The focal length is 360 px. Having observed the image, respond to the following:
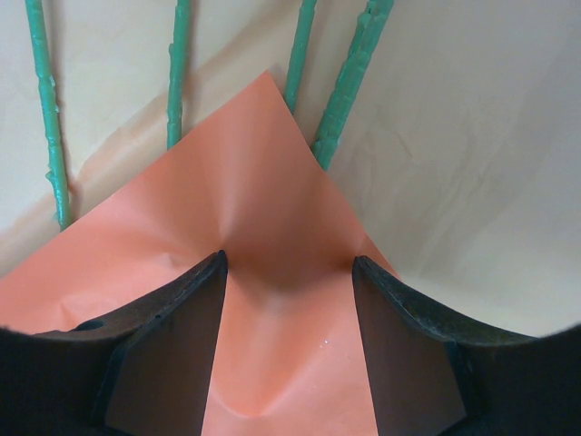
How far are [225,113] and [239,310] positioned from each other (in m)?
0.084

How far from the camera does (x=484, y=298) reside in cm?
15.1

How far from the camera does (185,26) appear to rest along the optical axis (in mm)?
120

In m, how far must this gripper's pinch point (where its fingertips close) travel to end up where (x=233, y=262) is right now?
0.023

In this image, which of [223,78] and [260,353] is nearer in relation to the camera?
[223,78]

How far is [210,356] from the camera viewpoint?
0.397ft

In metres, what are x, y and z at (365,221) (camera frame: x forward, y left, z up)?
(0.143, -0.029, -0.002)

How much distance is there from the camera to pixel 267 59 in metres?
0.124

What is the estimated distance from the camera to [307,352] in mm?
162

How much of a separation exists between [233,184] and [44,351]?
0.323 ft

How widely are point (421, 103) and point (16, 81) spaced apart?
0.151m

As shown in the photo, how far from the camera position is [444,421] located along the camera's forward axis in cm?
6.6

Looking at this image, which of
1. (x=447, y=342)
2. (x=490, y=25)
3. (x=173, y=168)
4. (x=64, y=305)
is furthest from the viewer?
(x=64, y=305)

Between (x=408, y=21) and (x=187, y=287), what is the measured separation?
109 mm

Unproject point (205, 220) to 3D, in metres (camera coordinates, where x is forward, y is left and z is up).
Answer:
(0.145, 0.035, -0.001)

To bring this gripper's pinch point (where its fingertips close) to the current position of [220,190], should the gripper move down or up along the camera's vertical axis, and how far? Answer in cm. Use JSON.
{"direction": "up", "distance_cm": 2.9}

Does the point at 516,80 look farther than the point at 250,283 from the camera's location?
No

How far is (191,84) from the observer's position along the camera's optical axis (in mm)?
129

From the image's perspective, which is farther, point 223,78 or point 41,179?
point 41,179

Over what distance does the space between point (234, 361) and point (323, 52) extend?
13.8cm

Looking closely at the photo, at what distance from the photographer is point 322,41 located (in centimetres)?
12.0

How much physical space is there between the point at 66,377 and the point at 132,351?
1.3 centimetres

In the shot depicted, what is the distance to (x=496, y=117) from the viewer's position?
0.408ft

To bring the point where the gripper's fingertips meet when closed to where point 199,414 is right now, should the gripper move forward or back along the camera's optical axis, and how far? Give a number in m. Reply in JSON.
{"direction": "back", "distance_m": 0.041}

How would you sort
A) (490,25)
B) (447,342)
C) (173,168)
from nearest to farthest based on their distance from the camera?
(447,342) → (490,25) → (173,168)

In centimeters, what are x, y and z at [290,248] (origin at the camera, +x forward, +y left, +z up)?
(14.6, 0.1, -1.3)

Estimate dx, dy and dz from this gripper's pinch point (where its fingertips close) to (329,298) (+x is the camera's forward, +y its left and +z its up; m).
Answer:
(0.004, -0.018, -0.016)
